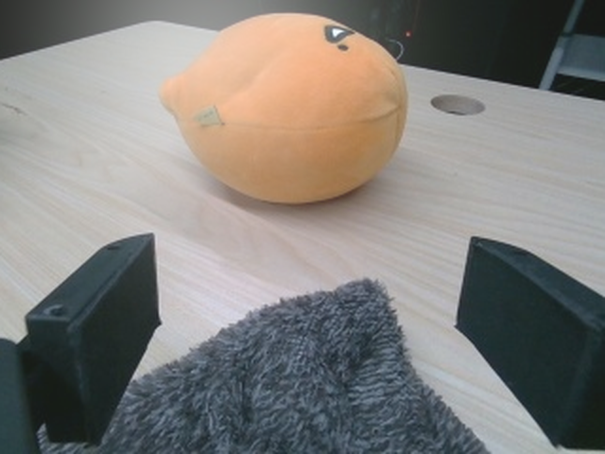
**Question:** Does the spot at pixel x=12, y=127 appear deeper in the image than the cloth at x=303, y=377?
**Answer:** yes

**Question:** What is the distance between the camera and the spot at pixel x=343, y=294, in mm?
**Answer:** Roughly 175 millimeters.

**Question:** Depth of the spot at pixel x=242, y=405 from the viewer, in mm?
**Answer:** Maybe 144 millimeters.

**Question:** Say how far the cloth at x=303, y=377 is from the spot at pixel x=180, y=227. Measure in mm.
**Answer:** 140 millimeters or so.

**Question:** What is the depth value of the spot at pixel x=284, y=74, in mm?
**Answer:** 216 millimeters or so.

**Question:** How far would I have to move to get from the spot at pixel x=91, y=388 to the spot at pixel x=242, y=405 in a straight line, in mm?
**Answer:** Roughly 88 millimeters.

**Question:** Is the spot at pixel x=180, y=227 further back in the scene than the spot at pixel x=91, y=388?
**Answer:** yes

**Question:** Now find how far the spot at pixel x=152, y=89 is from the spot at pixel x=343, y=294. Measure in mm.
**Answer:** Approximately 364 millimeters.

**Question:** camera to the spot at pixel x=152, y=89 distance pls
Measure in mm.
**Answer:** Looks like 436 millimeters.

